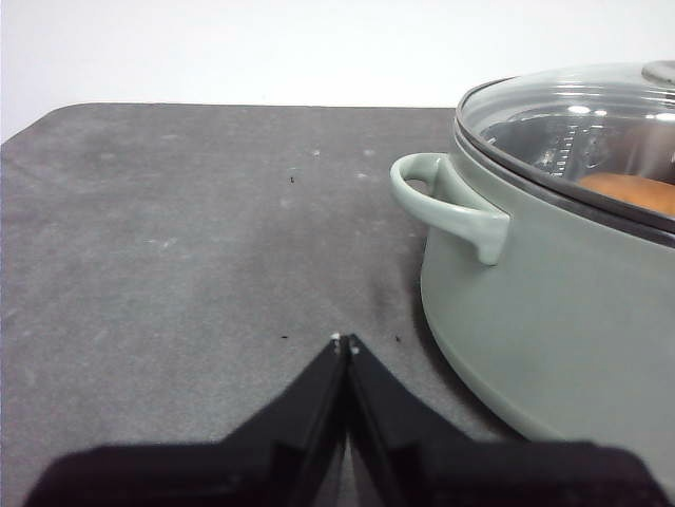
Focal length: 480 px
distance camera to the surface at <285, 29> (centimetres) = 67
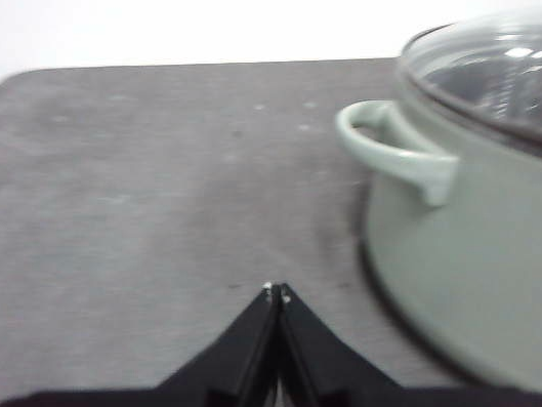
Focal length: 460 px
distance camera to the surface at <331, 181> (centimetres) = 42
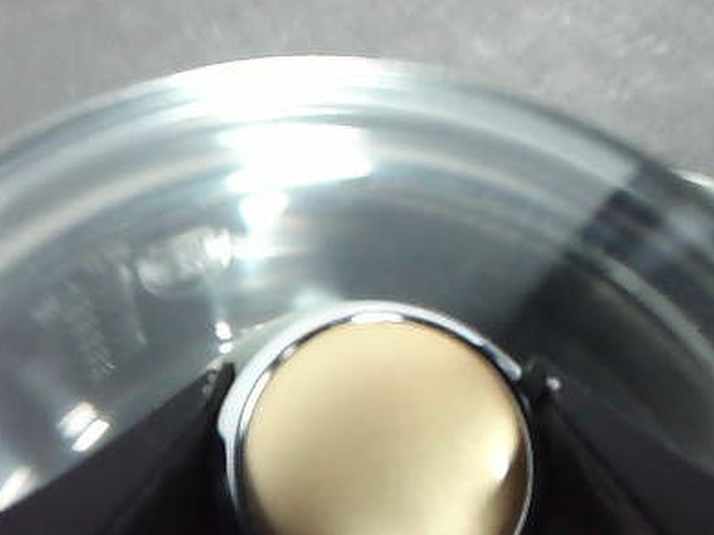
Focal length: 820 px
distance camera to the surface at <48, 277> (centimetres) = 19
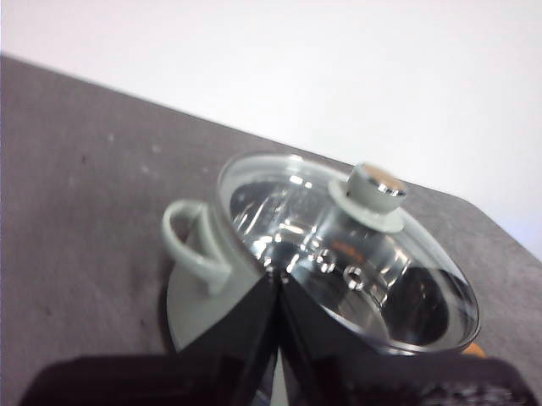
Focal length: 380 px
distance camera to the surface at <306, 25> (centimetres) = 73
